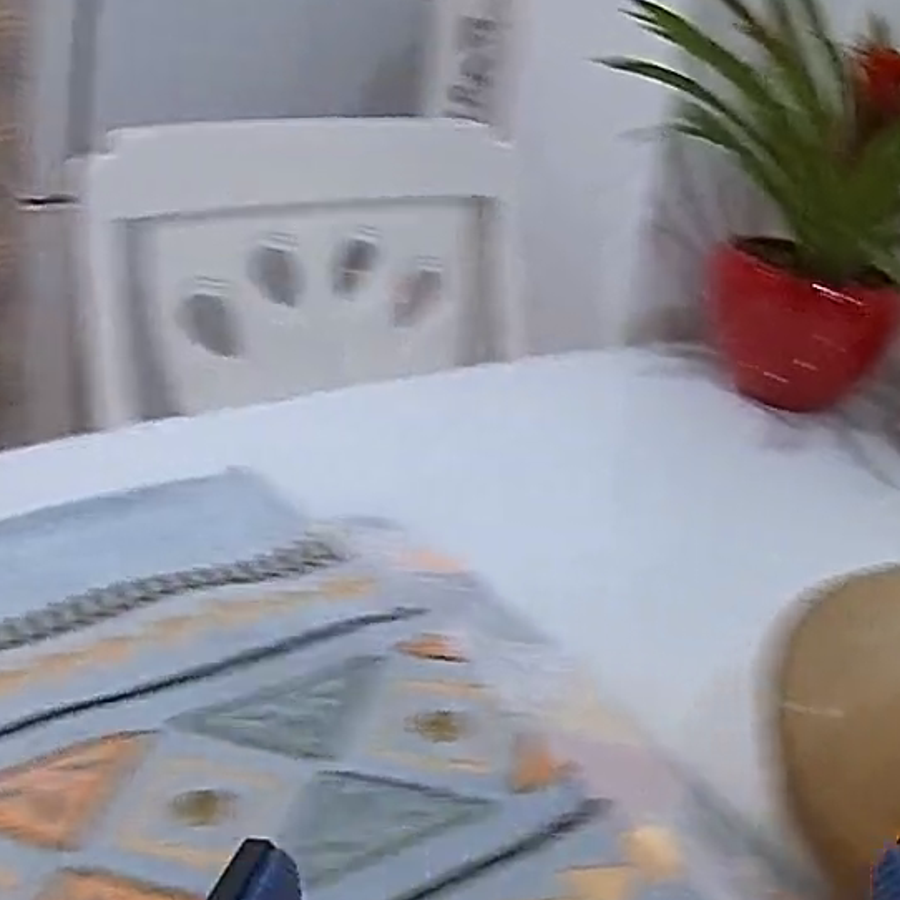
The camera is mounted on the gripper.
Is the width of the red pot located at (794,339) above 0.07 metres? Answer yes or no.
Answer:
Yes
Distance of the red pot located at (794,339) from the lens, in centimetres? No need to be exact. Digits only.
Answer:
74
